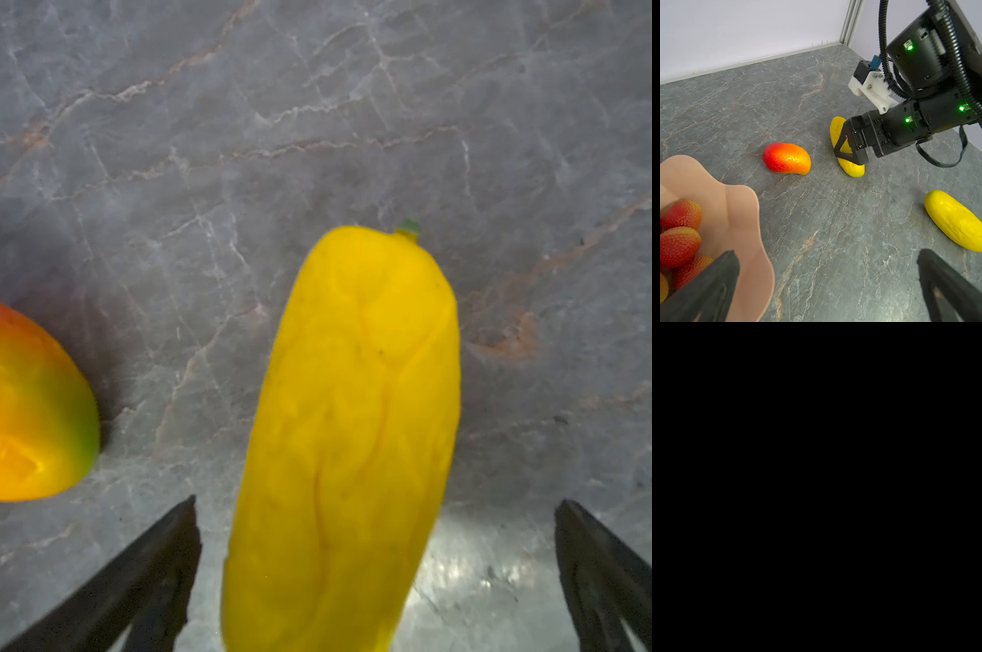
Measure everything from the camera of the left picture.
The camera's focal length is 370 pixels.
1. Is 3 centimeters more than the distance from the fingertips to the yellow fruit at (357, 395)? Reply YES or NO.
NO.
